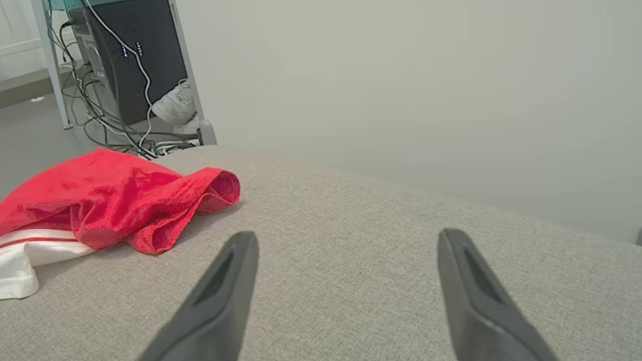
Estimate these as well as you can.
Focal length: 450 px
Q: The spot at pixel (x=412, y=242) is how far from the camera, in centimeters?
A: Its depth is about 38.4 cm.
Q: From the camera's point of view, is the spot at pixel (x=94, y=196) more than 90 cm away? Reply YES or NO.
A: NO
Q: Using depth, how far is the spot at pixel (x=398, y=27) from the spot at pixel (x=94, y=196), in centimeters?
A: Approximately 52.1 cm.
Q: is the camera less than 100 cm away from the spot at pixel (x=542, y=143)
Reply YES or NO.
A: YES
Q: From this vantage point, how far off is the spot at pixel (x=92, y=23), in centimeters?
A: I'd say 172.5 cm.
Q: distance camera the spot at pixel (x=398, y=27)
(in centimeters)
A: 71.8 cm or so.
